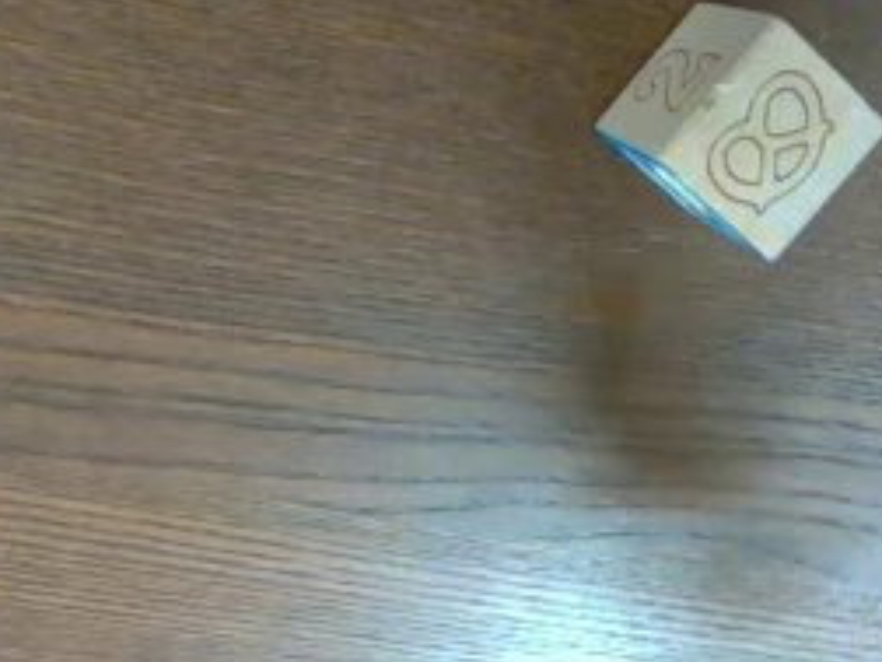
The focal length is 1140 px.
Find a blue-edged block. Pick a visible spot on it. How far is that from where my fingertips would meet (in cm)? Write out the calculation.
Where the fingertips would meet: pixel (336, 588), depth: about 9.5 cm
Blue-edged block: pixel (736, 127), depth: about 18.6 cm
Ahead = object depth - fingertip depth = 18.6 - 9.5 = 9.1 cm
Right of the fingertips: about 6.4 cm
Down from the fingertips: about -4.3 cm
Total distance = sqrt(ahead^2 + right^2 + down^2) = sqrt(9.1^2 + 6.4^2 + (-4.3)^2) = 11.9 cm
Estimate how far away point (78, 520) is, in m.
0.219
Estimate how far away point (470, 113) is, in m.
0.212
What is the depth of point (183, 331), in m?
0.213
